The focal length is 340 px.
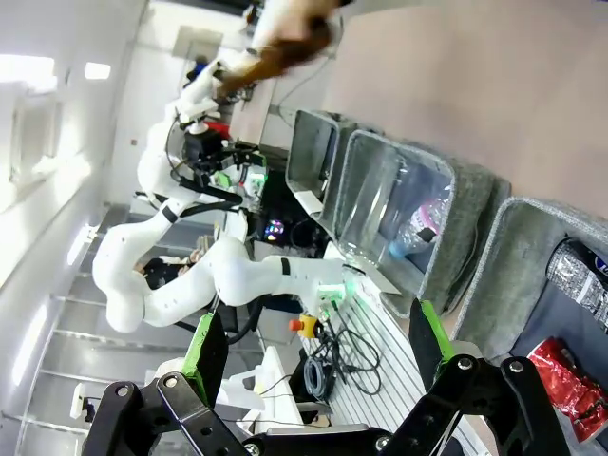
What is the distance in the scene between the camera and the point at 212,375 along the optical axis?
0.126 meters

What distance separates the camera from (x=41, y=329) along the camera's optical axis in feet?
8.842

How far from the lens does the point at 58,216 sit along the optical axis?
3224 mm

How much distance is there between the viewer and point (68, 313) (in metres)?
3.130

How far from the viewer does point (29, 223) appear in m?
2.559

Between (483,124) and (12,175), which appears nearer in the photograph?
(483,124)

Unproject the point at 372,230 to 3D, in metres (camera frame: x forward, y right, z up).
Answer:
(0.683, 0.136, 0.009)

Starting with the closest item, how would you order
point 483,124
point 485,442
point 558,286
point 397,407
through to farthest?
1. point 558,286
2. point 485,442
3. point 483,124
4. point 397,407

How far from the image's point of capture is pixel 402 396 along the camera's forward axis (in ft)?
2.420

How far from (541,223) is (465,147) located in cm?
21.1

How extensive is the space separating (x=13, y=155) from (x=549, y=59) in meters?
3.320

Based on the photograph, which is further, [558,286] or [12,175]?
[12,175]

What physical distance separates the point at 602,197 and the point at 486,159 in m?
0.196

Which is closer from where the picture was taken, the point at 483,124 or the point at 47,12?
the point at 483,124

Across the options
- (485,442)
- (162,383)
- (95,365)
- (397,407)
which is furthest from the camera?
(95,365)

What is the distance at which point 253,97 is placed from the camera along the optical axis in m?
2.205

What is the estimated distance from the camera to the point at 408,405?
0.709 meters

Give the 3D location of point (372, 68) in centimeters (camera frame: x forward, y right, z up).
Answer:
(77.7, 16.9, 41.1)

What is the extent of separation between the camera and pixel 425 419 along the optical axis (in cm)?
7.9

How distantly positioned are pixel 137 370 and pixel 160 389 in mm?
3523

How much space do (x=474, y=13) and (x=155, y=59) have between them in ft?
17.434

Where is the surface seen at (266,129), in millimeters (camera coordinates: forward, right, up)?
(1972, -226, 623)

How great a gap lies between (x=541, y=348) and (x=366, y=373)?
646 millimetres
